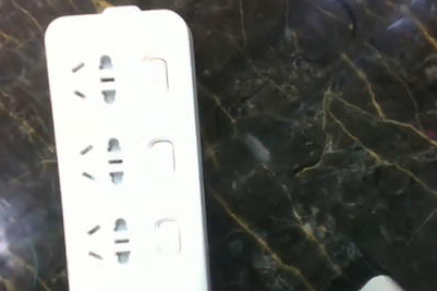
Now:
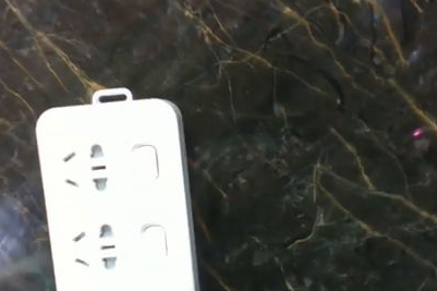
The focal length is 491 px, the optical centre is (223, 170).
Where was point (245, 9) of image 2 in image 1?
out of view
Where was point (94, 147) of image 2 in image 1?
[103, 58]
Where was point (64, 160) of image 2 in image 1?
[73, 71]
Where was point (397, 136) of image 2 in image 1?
[408, 64]
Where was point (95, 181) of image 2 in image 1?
[104, 93]
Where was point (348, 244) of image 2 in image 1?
[356, 173]
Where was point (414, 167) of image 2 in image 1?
[425, 95]
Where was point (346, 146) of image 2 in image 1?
[357, 73]
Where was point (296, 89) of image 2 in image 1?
[309, 13]
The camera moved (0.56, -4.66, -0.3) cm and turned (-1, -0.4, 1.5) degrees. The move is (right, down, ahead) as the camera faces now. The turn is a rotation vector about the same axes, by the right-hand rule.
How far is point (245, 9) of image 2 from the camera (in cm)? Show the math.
Match in image 1: out of view, so can't triangulate
Estimated depth ≈ 26.5 cm
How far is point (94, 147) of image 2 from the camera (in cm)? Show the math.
Match in image 1: (103, 58)
Lens distortion: small
Without the rotation = (103, 58) rotated by (1, 0.4, -1.5) degrees = (103, 52)
Shift in y = 52 − 147 = -95 px
Pixels from centre = 52 − 170 = -118 px
Depth = (focal length × move down − pixels from centre × move ahead) ÷ shift = (491 × (-4.66) − (-118) × (-0.3)) ÷ (-95) = (-2288.06 − 35.4) ÷ (-95) = -2323.46 ÷ (-95) = 24.5 cm
